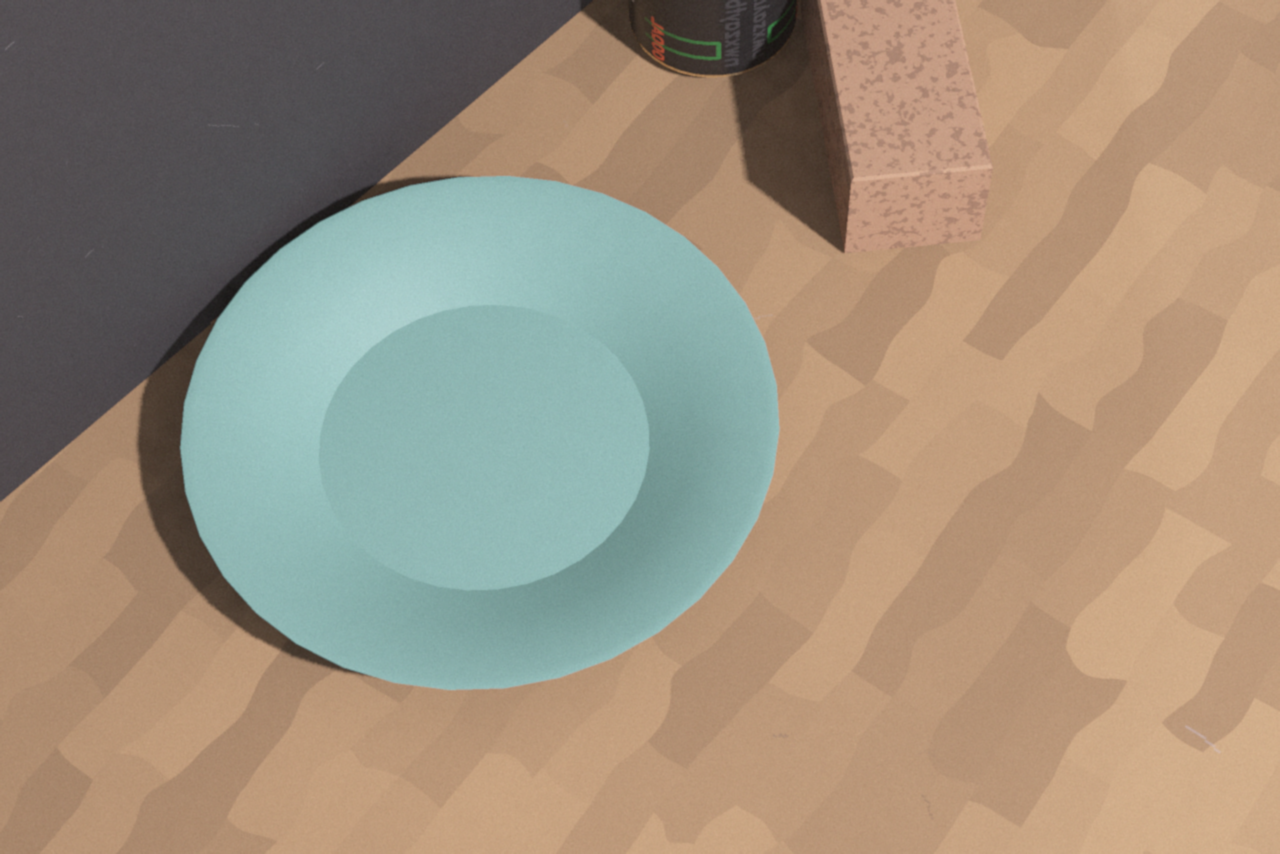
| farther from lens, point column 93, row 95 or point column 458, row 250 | point column 458, row 250 |
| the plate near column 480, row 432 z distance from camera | 67.3 cm |
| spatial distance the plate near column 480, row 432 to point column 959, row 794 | 16.8 cm |
